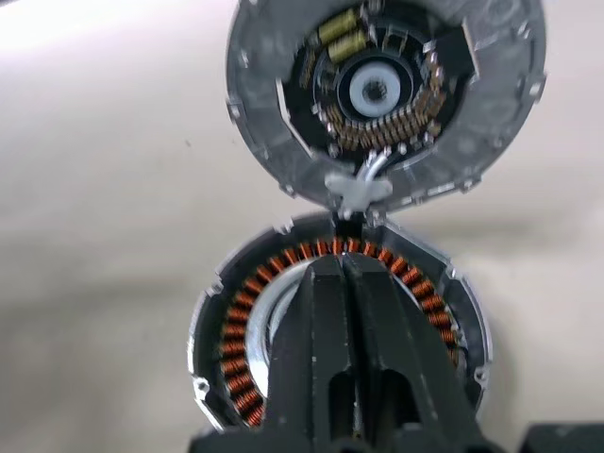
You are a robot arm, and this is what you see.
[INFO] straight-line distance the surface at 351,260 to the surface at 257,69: 6.0 centimetres
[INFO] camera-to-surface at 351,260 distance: 9.5 centimetres
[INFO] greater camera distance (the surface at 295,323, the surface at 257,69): the surface at 257,69
